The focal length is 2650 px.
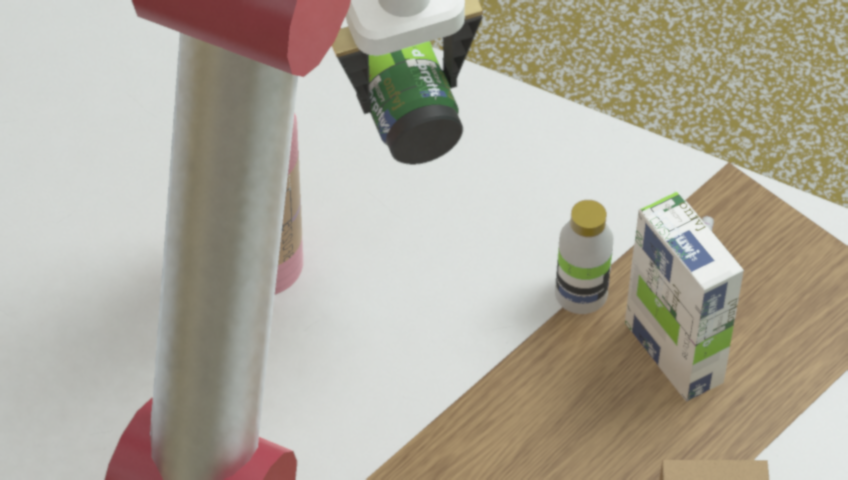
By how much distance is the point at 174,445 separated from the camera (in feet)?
6.282

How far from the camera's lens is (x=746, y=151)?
3.580m

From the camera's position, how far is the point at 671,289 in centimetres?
213.7

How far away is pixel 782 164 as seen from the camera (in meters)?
3.566

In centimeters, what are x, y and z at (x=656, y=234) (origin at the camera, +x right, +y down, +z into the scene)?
(18.6, -0.4, 211.8)

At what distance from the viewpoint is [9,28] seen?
245.4cm

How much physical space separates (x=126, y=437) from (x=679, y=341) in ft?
1.585

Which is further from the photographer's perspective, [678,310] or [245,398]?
[678,310]

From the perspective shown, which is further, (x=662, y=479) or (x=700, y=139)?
(x=700, y=139)

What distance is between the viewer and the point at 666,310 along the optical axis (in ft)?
7.100

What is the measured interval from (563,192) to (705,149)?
4.158 feet

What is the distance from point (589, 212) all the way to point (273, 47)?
1.941 feet

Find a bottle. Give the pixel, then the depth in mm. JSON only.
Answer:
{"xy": [584, 259], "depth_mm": 2200}

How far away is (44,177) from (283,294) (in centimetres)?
25.1

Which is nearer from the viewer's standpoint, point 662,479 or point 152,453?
point 152,453

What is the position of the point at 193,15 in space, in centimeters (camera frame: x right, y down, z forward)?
(-14.5, -14.1, 166.5)

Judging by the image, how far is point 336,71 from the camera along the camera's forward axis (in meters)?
2.426

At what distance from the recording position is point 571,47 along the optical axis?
3.690 meters
